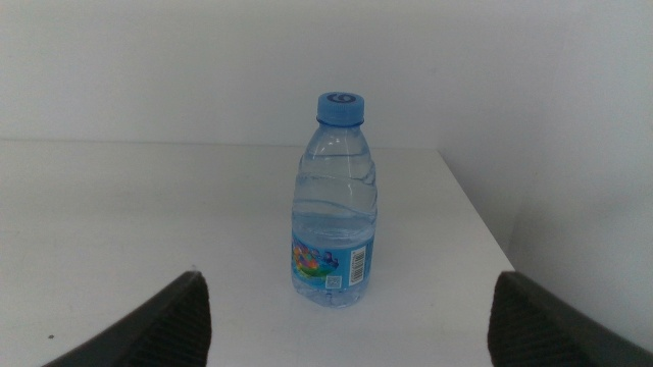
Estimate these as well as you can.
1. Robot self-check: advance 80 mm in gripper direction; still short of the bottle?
yep
